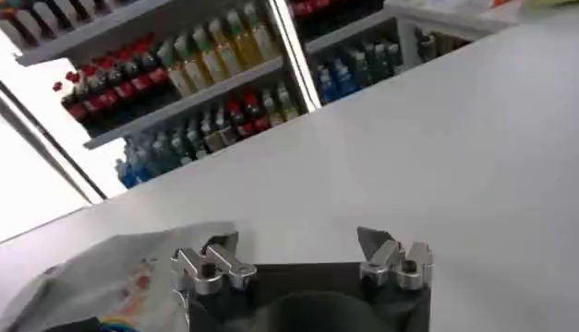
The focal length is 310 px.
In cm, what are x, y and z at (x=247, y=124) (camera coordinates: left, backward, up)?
(17.9, -129.9, 17.6)

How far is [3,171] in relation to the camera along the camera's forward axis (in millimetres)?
2010

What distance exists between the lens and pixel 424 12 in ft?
2.544

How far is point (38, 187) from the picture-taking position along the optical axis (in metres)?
2.102

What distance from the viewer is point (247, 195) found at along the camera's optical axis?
0.399 m

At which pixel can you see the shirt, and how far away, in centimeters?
[122,273], 35.8 centimeters

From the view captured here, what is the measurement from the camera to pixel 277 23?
1042 millimetres

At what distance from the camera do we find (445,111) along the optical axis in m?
0.389

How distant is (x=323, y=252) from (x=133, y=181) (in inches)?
51.68

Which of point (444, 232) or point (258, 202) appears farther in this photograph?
point (258, 202)

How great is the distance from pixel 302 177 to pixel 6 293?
44.5cm

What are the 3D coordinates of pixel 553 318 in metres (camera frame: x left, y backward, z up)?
(-0.159, -0.179, -0.092)

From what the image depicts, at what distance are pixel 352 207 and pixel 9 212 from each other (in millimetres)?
2797

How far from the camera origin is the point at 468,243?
0.236 m

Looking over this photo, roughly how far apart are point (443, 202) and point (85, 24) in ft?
4.302

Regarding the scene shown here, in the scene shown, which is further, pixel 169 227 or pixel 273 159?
pixel 273 159

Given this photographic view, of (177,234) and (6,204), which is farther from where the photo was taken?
(6,204)

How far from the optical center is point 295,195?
0.362m
